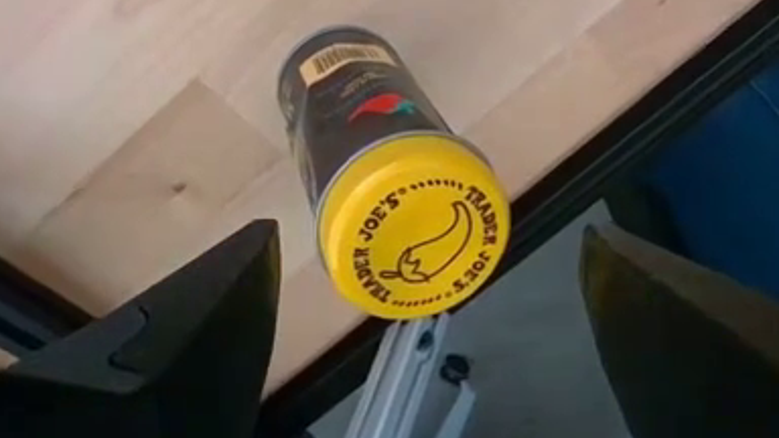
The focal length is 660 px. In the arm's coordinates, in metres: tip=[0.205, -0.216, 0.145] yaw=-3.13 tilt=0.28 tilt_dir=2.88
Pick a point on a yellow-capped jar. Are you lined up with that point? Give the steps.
Yellow-capped jar: pixel (382, 175)
Spot straight below the gripper: (271, 23)
Gap right in the image ~ 0.008 m
Gap up in the image ~ -0.010 m
Image right, in the arm's axes = (cos(yaw), sin(yaw)) = (cos(-3.13), sin(-3.13)) = (-1.000, -0.012)
Image up, in the arm's axes = (-sin(yaw), cos(yaw)) = (0.012, -1.000)
Move = gap right * image right + gap up * image up = 0.008 * (-1.000, -0.012) + (-0.010) * (0.012, -1.000) = (-0.008, 0.010) m
Goal = tip + move = (0.205, -0.216) + (-0.008, 0.010) = (0.197, -0.206) m
Distance to move = sqrt((-0.008)**2 + 0.010**2) = 0.013 m
Lined up (within 0.02 m)? 0.013 < 0.02, so yes
